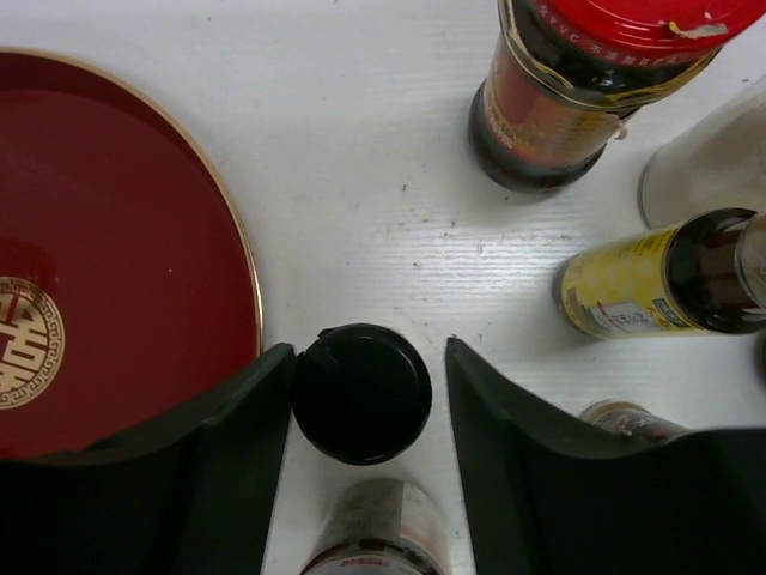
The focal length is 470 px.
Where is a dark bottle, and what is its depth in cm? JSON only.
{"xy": [692, 276], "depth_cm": 12.8}
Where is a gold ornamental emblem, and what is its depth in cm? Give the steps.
Position in the image: (30, 318)
Opposite edges: (32, 283), (32, 399)
Span in the image = 399 - 283 = 116 px
Physical span: about 6.2 cm
Distance = focal length * physical span / span in the image = 470 * 6.2 / 116 = 25.1 cm
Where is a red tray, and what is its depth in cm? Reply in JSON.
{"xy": [132, 302], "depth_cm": 24.6}
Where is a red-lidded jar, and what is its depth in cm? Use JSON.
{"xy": [578, 65], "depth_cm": 12.3}
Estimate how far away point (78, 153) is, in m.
0.255
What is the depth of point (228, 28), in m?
0.258
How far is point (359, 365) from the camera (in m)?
0.133
